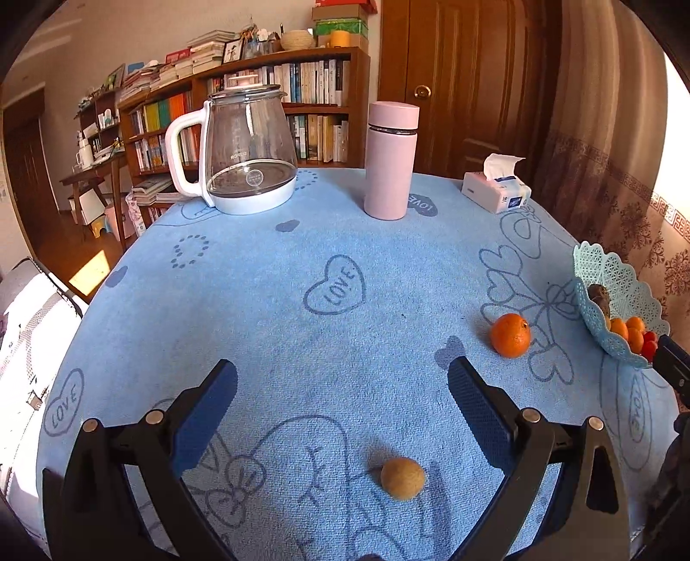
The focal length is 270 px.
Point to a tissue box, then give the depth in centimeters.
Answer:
(496, 192), 38.6 centimeters

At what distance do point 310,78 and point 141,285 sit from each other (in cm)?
107.4

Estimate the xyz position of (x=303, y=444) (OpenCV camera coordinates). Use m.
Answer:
(-0.026, 0.104, 0.149)

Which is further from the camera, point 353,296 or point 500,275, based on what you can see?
point 500,275

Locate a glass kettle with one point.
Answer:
(246, 151)

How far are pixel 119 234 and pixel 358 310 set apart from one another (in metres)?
2.065

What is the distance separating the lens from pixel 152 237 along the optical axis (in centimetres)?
29.9

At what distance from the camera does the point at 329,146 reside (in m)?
1.039

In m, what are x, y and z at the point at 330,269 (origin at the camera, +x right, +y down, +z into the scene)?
(-0.013, -0.016, 0.277)

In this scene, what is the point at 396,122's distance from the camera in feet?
0.889

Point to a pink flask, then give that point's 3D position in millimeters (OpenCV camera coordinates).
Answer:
(390, 160), at (61, -158, 308)

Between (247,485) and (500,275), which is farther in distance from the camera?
(500,275)

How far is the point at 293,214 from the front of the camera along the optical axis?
36.0cm

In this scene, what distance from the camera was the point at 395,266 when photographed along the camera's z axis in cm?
28.4

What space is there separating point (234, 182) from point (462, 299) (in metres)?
0.331

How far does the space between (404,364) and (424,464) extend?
81 millimetres

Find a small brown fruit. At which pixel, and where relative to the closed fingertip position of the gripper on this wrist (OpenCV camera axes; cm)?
(402,478), offset (3.4, 7.5, -1.2)

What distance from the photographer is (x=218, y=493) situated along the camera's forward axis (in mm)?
113

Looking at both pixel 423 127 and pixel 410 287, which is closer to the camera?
pixel 410 287

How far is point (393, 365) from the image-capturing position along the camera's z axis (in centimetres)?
19.8

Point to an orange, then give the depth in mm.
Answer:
(510, 335), 188 mm

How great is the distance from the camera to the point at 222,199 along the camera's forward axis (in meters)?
0.349
